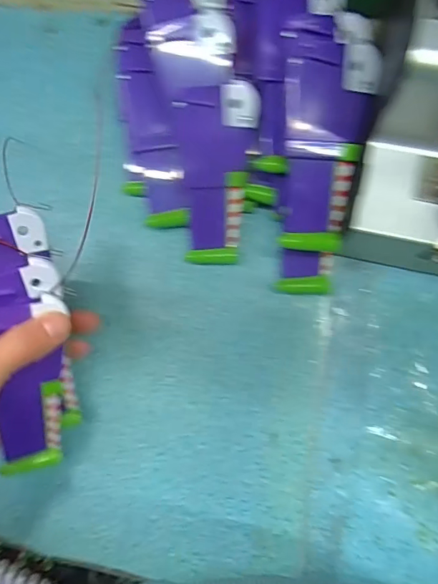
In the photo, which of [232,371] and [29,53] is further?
[29,53]

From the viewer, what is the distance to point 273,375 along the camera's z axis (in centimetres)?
32.7

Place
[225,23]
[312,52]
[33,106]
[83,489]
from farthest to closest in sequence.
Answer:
[33,106] → [83,489] → [225,23] → [312,52]

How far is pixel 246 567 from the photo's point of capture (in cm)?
31.7

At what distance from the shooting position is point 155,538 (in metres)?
0.325

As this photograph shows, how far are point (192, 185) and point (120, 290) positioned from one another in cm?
9.7

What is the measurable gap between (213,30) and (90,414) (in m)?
0.279

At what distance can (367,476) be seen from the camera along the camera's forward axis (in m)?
0.314

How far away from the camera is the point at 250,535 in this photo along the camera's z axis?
0.320 m

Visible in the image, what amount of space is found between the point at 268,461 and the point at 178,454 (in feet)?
0.215

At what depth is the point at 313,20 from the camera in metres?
0.272

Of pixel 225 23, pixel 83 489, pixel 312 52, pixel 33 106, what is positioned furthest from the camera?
pixel 33 106

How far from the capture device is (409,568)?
11.93 inches

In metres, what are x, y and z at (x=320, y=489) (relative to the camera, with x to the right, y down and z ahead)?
(0.071, 0.137, 0.316)

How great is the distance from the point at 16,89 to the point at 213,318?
0.255m

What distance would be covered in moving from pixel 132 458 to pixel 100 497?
0.119 ft

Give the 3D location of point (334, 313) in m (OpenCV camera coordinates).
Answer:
(0.084, 0.015, 0.328)

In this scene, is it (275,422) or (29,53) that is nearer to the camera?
(275,422)

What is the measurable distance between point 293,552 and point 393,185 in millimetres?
255

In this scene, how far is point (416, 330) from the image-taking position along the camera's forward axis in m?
0.322

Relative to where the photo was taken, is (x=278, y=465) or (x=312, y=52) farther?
(x=278, y=465)

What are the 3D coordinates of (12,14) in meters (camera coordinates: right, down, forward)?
(-0.175, -0.235, 0.385)

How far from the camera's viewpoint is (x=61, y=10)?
383mm
